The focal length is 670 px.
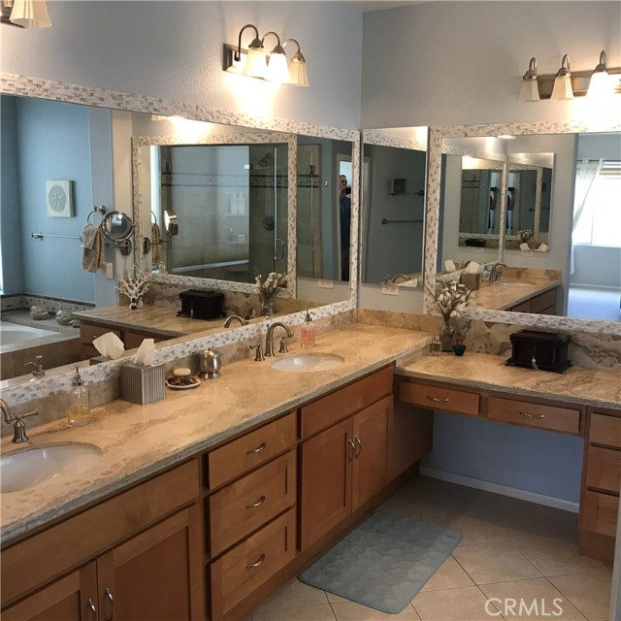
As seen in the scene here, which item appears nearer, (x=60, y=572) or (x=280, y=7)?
(x=60, y=572)

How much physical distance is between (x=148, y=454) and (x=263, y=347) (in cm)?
129

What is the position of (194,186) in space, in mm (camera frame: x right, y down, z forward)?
(-491, -524, 2818)

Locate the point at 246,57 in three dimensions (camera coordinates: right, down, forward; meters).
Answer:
(-0.27, -1.07, 2.82)

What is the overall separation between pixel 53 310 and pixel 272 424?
0.86 metres

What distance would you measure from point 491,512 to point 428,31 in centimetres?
255

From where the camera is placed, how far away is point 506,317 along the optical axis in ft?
11.4

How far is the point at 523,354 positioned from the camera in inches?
129

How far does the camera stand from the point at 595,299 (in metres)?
3.21

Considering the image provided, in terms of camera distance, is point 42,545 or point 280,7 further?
point 280,7

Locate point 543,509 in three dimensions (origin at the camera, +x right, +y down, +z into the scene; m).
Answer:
(1.23, 1.05, 3.51)

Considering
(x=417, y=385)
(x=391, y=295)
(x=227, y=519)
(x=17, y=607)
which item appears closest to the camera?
(x=17, y=607)

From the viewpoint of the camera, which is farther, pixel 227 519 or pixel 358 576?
pixel 358 576

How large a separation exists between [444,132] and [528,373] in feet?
4.41

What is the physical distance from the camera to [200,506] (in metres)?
2.13

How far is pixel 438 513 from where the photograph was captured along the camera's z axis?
347 cm

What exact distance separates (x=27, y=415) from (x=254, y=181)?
4.97 feet

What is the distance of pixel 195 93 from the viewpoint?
8.87 feet

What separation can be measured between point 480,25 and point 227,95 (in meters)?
1.41

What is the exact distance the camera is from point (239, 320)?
3072 millimetres

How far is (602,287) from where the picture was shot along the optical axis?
10.5ft

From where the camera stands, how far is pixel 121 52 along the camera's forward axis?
2.35 metres

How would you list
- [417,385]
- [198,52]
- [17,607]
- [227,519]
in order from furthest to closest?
[417,385] > [198,52] > [227,519] > [17,607]
